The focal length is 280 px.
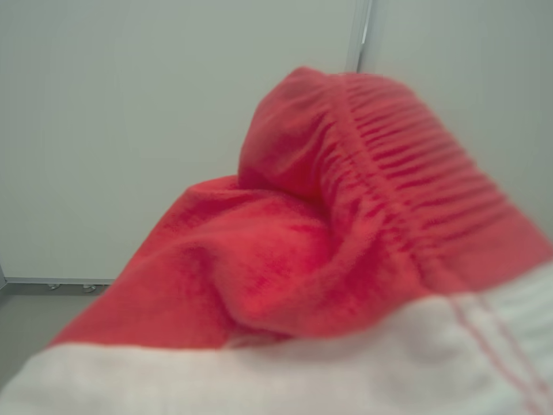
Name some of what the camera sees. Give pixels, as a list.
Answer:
- cloth (315,260)

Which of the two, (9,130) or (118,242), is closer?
(9,130)

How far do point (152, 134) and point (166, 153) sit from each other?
0.06 meters

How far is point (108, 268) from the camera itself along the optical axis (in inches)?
31.25

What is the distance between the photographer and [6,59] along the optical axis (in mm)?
545

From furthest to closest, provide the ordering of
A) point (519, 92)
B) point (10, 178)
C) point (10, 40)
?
point (519, 92) > point (10, 178) > point (10, 40)

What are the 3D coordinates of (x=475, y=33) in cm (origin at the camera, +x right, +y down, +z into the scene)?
(50.3, -44.1, 74.6)

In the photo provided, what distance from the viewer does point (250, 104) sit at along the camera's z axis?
696mm

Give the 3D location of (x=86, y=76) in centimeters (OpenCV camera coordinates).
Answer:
(-42.8, -29.4, 59.6)

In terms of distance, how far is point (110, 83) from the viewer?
2.010ft

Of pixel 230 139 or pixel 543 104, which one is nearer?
pixel 230 139

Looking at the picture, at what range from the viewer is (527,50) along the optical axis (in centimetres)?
78.8

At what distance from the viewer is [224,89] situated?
67.3 cm

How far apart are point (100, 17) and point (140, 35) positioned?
85mm

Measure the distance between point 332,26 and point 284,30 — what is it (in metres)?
0.12

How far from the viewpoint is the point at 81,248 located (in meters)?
0.75

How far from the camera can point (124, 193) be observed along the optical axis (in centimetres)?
71.9

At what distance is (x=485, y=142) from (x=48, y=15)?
115.9 centimetres
